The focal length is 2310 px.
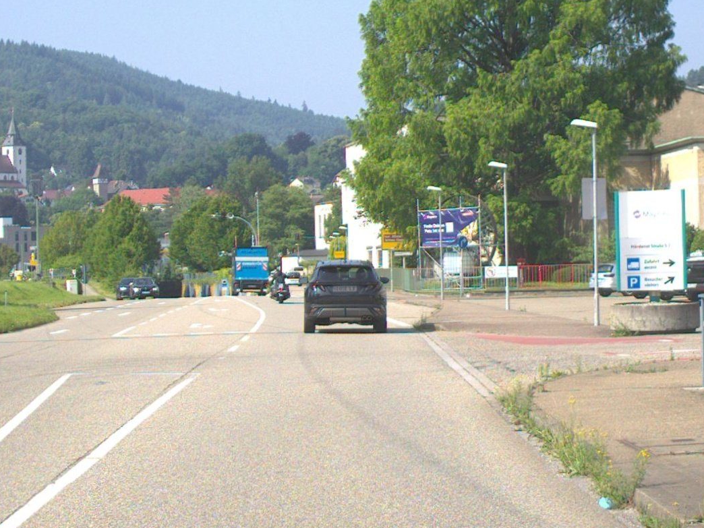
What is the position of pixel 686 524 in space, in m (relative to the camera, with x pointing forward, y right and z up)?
(13.32, 1.93, -1.49)

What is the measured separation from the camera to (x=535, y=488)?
55.1 ft

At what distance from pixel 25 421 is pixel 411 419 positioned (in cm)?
397

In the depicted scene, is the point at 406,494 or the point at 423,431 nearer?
the point at 406,494

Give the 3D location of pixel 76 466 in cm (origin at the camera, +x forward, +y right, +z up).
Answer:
(1785, -213, -156)

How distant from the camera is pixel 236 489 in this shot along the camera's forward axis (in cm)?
1637

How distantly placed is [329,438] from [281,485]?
14.8ft

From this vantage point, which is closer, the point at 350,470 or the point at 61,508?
the point at 61,508

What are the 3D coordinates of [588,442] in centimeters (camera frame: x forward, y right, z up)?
(1850, 189, -141)

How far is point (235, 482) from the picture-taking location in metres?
17.0

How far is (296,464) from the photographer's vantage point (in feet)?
60.3

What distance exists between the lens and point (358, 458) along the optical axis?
1915 centimetres

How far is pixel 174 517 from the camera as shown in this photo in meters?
14.6

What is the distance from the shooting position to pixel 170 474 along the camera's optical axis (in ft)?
57.4

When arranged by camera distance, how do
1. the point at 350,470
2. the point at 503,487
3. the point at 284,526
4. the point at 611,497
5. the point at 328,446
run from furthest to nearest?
the point at 328,446, the point at 350,470, the point at 503,487, the point at 611,497, the point at 284,526

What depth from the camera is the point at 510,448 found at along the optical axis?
20.2m

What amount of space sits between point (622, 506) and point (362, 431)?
25.7 ft

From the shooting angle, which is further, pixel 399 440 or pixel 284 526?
pixel 399 440

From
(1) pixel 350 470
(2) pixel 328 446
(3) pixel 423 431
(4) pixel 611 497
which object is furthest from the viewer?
(3) pixel 423 431

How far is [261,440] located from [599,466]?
461 cm

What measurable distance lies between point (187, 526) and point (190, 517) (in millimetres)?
546

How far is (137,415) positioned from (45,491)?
8.26 metres

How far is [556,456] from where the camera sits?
1935cm
